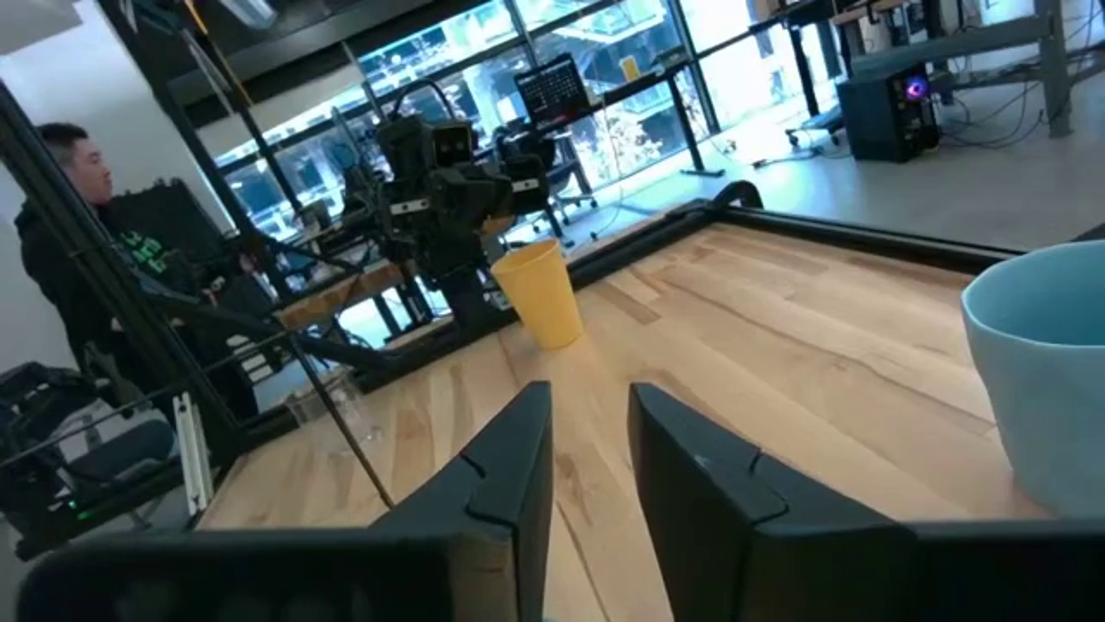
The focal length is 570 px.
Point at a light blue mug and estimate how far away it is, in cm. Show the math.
Pixel: (1033, 301)
Opposite edges: (1033, 253), (1033, 496)
Size in pixels = 496 - 253 = 243 px
Actual size ≈ 11.1 cm
Depth = focal length · actual size / size in pixels = 570 · 11.1 / 243 = 26.0 cm
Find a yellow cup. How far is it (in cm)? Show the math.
Pixel: (530, 270)
Opposite edges: (520, 248), (567, 343)
Size in pixels = √((567 - 520)² + (343 - 248)²) = 106 px
Actual size ≈ 12.3 cm
Depth = focal length · actual size / size in pixels = 570 · 12.3 / 106 = 66.1 cm
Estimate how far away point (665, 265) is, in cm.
73.4
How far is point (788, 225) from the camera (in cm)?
65.5
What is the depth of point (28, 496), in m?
0.693
